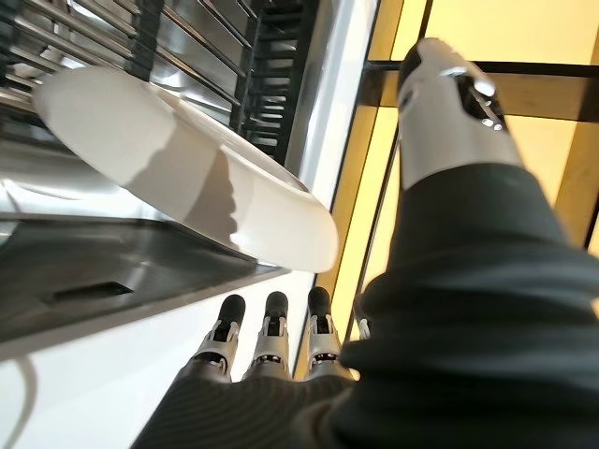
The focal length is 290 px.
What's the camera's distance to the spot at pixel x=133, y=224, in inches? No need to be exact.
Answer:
About 16 in
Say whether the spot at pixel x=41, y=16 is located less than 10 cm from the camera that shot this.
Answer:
Nope
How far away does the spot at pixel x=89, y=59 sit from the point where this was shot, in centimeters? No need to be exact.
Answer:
About 19 cm
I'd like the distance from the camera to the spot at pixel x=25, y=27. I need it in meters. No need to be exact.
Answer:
About 0.16 m
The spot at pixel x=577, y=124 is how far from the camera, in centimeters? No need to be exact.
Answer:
About 36 cm
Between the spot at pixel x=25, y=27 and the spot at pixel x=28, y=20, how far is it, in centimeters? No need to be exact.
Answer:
About 1 cm
